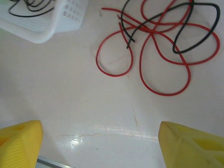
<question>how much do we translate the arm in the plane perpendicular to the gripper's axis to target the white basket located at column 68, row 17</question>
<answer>4.9cm to the left and 4.2cm up.</answer>
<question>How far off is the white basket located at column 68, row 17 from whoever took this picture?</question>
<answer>Roughly 23.3cm.</answer>
